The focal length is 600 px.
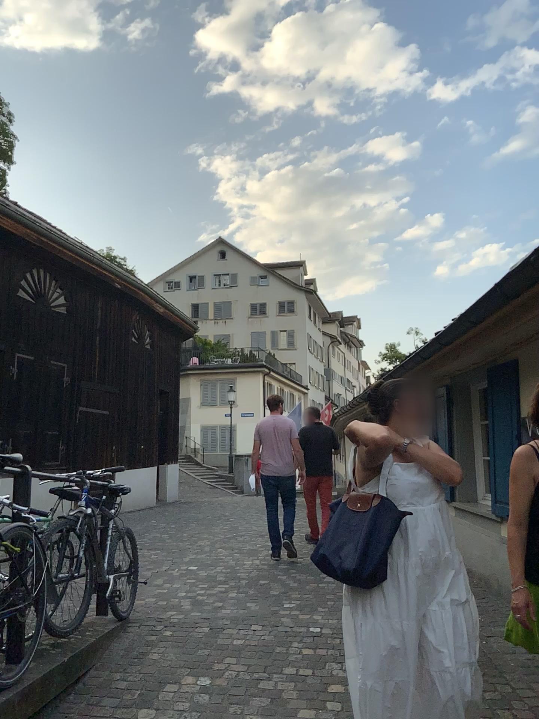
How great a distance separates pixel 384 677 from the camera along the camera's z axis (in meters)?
2.23

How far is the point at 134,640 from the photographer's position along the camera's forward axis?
404cm

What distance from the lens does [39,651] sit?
124 inches

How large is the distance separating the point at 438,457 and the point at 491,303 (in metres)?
2.15

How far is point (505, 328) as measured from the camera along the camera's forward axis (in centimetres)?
457

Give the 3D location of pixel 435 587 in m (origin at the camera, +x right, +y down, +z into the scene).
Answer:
(0.64, 0.89, 2.33)

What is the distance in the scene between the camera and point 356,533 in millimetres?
2295

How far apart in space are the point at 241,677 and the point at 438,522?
1859 millimetres

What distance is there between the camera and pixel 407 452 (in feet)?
7.87

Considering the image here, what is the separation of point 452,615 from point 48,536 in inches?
86.8

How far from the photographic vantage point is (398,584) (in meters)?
2.27

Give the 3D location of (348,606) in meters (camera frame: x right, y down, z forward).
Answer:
(0.30, 0.96, 2.32)

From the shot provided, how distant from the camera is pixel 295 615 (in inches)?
178

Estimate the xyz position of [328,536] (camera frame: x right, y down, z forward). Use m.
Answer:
(0.23, 0.72, 2.41)

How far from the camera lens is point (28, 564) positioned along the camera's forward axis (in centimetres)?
298
